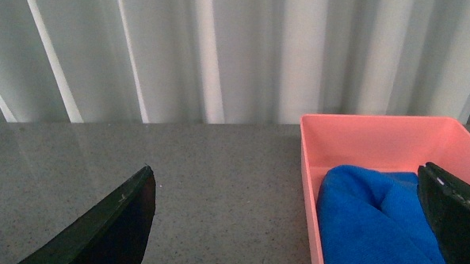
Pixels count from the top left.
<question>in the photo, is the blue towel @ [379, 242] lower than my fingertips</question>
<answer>Yes</answer>
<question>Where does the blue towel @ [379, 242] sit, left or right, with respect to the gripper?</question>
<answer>Right</answer>
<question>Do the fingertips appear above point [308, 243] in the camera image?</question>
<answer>Yes</answer>
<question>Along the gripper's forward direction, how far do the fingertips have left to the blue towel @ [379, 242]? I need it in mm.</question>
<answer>154 millimetres</answer>
